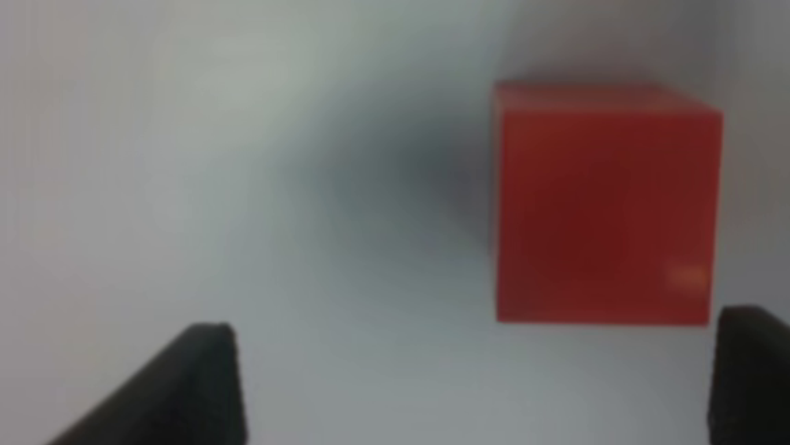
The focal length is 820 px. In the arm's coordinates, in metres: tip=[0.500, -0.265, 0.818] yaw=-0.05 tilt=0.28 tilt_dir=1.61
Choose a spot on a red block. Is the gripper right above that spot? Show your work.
Red block: pixel (606, 205)
Where the gripper would land: (463, 255)
Offset right in the picture ≈ 0.025 m
Offset up in the picture ≈ 0.019 m
Picture right, in the arm's axes = (cos(yaw), sin(yaw)) = (cos(-0.05), sin(-0.05)) = (0.999, -0.050)
Picture up, in the arm's axes = (-sin(yaw), cos(yaw)) = (0.050, 0.999)
Move = offset right × picture right + offset up × picture up = 0.025 × (0.999, -0.050) + 0.019 × (0.050, 0.999) = (0.026, 0.018) m
Target = tip + move = (0.500, -0.265) + (0.026, 0.018) = (0.526, -0.247) m
Length of the move = √(0.026² + 0.018²) = 0.032 m
Lined up (within 0.02 m)? 0.032 ≥ 0.02, so no
